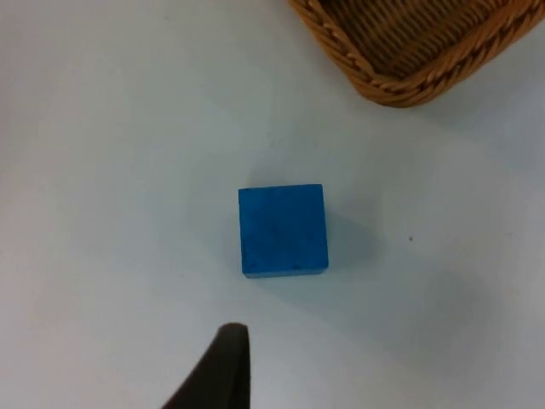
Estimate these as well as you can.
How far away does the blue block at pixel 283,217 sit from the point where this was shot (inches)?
Looks like 11.9 in.
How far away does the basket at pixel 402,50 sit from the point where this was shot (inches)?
Looks like 14.1 in.
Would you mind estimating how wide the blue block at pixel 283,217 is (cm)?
Looks like 4.9 cm.
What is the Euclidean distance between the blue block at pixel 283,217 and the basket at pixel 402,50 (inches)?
~6.0 in
